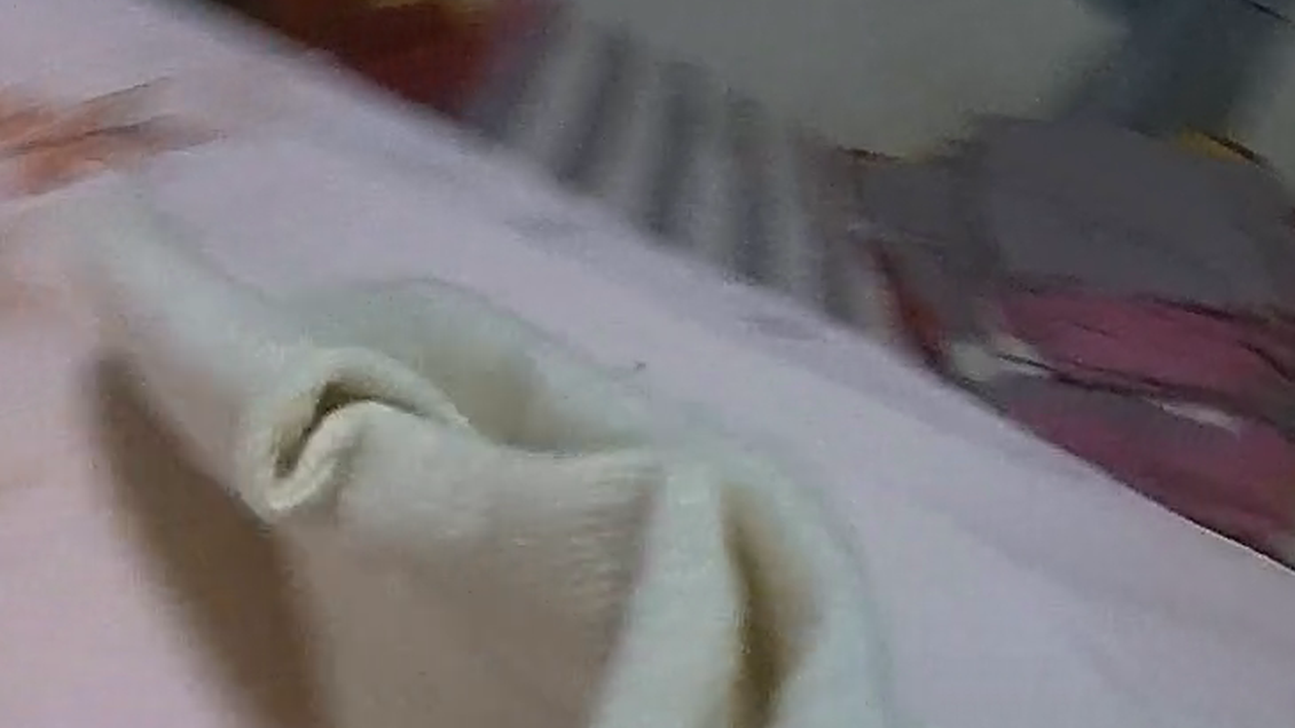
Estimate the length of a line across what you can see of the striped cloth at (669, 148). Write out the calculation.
True size ~ 50.8 cm
Endpoints: (513, 55), (877, 272)
Size in pixels = sqrt((877 - 513)**2 + (272 - 55)**2) = 424 px
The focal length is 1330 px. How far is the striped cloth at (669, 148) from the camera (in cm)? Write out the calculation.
Distance = focal length * true size / size in pixels = 1330 * 50.8 / 424 = 159.3 cm
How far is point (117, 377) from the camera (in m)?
0.29
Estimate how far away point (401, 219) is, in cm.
42.6
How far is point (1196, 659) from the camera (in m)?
0.51
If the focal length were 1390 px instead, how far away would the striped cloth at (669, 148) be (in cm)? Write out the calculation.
Distance = focal length * true size / size in pixels = 1390 * 50.8 / 424 = 166.5 cm
